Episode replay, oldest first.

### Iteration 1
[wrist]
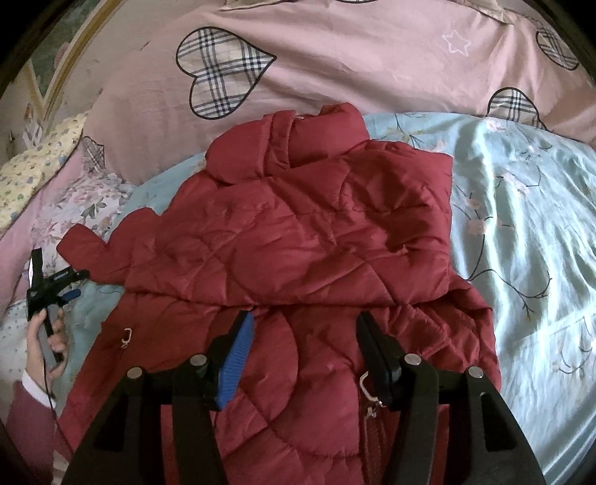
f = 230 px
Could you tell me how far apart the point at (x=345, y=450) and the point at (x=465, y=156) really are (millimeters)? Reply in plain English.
Taking depth into account, the point at (x=345, y=450) and the point at (x=465, y=156) are 371 mm apart.
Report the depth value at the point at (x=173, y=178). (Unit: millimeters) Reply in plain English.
From the look of it, the point at (x=173, y=178) is 454 mm from the camera.
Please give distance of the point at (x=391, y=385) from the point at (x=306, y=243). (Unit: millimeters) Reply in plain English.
The 3D distance between the point at (x=391, y=385) and the point at (x=306, y=243) comes to 163 mm.
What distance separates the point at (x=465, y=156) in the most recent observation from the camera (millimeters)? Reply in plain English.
In camera coordinates, the point at (x=465, y=156) in the most recent observation has a depth of 250 mm.
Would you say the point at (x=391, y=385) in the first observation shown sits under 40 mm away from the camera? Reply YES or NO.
NO.

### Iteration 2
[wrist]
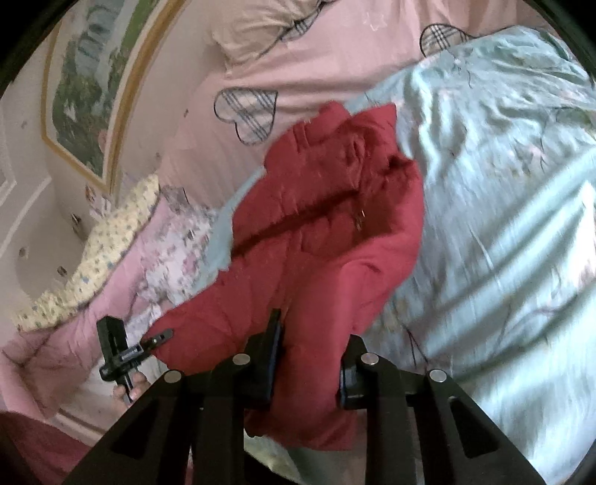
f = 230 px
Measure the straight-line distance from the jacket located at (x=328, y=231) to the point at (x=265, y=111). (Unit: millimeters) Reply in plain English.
The distance of the jacket located at (x=328, y=231) from the point at (x=265, y=111) is about 453 mm.
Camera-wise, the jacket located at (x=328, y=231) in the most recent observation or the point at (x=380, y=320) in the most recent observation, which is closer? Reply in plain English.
Looking at the jacket located at (x=328, y=231) in the most recent observation and the point at (x=380, y=320) in the most recent observation, the camera sits closer to the point at (x=380, y=320) in the most recent observation.
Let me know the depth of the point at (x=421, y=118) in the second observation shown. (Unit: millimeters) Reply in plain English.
Measured from the camera, the point at (x=421, y=118) in the second observation shown is 315 mm away.

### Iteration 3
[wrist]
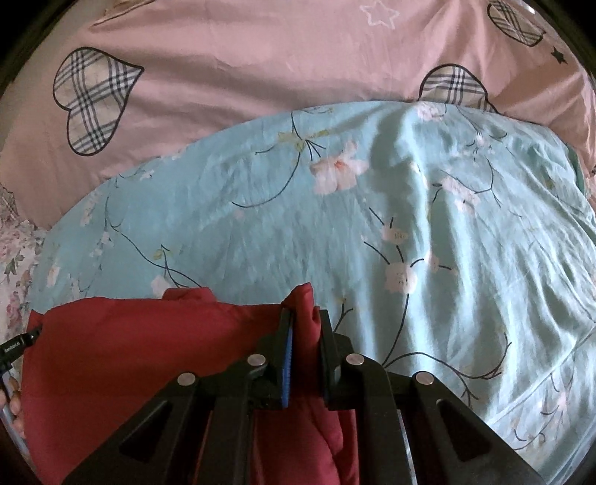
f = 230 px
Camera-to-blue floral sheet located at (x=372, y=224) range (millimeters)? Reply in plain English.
The distance from the camera to the blue floral sheet located at (x=372, y=224) is 197 mm.
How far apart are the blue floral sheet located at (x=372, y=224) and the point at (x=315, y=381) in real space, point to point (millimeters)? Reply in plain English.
Measured in 3D, the distance from the blue floral sheet located at (x=372, y=224) to the point at (x=315, y=381) is 150 mm.

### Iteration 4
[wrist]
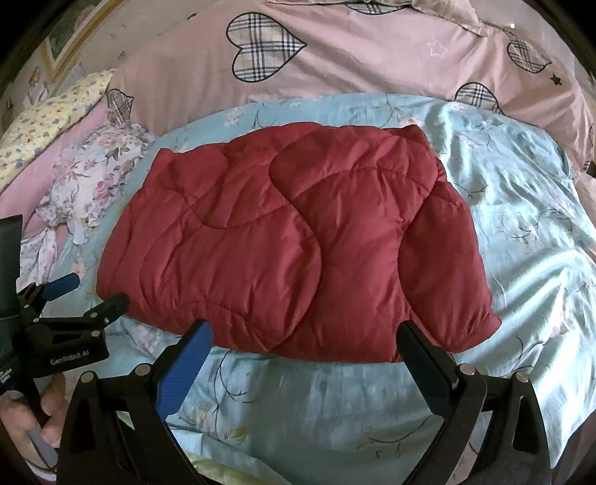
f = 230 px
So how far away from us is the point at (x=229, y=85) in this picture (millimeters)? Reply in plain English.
The range from the camera to the point at (x=229, y=85) is 462 mm.
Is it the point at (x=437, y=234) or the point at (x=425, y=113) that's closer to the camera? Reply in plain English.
Looking at the point at (x=437, y=234) and the point at (x=425, y=113), what sits nearer the lens is the point at (x=437, y=234).
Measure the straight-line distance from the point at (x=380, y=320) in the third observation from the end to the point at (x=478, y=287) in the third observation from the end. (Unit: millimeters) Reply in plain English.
As the crow flies, the point at (x=380, y=320) in the third observation from the end to the point at (x=478, y=287) in the third observation from the end is 99 mm.
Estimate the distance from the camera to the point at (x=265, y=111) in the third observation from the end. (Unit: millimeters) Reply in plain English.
The depth of the point at (x=265, y=111) in the third observation from the end is 552 mm.
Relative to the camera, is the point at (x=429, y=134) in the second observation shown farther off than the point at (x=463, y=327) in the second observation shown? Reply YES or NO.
YES.
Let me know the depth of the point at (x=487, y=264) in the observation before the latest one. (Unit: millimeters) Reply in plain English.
The estimated depth of the point at (x=487, y=264) in the observation before the latest one from the camera is 151 mm.
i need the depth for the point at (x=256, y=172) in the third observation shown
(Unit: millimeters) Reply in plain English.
Measured from the camera, the point at (x=256, y=172) in the third observation shown is 247 mm away.
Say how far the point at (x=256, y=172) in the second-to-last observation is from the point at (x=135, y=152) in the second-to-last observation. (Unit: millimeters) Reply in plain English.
Straight-line distance, the point at (x=256, y=172) in the second-to-last observation to the point at (x=135, y=152) in the second-to-last observation: 232 mm.
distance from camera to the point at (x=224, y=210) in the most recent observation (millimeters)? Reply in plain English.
The camera is separated from the point at (x=224, y=210) in the most recent observation by 219 mm.
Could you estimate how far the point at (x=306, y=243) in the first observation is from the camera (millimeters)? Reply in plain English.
The camera sees the point at (x=306, y=243) in the first observation at a depth of 217 mm.
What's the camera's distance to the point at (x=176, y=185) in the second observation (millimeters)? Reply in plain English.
The point at (x=176, y=185) in the second observation lies at roughly 834 mm from the camera.
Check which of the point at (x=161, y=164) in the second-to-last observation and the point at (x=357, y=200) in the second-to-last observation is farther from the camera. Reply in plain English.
Given the point at (x=161, y=164) in the second-to-last observation and the point at (x=357, y=200) in the second-to-last observation, the farther one from the lens is the point at (x=161, y=164) in the second-to-last observation.
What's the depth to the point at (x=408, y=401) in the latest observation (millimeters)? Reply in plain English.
The point at (x=408, y=401) in the latest observation is at a depth of 154 mm.
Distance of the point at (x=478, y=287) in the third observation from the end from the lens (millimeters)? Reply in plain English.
From the look of it, the point at (x=478, y=287) in the third observation from the end is 143 mm from the camera.
